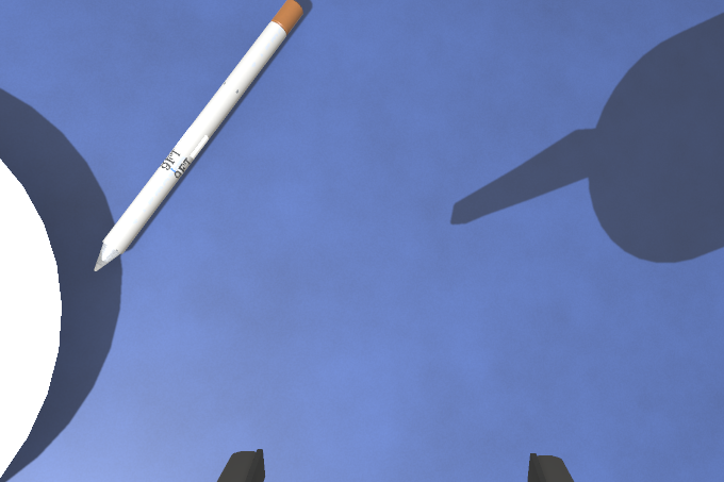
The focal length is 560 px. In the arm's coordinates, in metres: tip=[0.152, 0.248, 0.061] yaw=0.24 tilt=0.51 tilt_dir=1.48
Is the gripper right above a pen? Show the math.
Pen: pixel (198, 133)
Spot straight below the gripper: (347, 408)
Offset right in the picture ≈ -0.066 m
Offset up in the picture ≈ 0.114 m
Picture right, in the arm's axes = (cos(yaw), sin(yaw)) = (cos(0.24), sin(0.24)) = (0.971, 0.238)
Picture up, in the arm's axes = (-sin(yaw), cos(yaw)) = (-0.238, 0.971)
Move = offset right · picture right + offset up · picture up = -0.066 · (0.971, 0.238) + 0.114 · (-0.238, 0.971) = (-0.091, 0.095) m
New position = tip + move = (0.152, 0.248) + (-0.091, 0.095) = (0.061, 0.343) m
Distance to move = √((-0.091)² + 0.095²) = 0.132 m
Lined up (within 0.02 m)? 0.132 ≥ 0.02, so no
